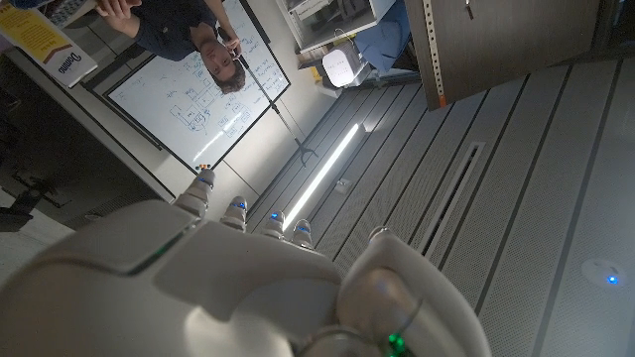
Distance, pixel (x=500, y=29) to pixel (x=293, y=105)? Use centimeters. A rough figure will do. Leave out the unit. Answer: 208
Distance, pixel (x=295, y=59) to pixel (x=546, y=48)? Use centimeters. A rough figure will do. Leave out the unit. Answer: 217
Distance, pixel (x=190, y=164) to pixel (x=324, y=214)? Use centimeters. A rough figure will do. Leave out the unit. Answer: 139
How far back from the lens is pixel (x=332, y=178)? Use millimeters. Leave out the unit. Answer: 2416
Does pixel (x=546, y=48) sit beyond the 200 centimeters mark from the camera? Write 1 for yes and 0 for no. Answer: 0
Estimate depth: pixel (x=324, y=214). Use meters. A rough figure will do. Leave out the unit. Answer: 2.23
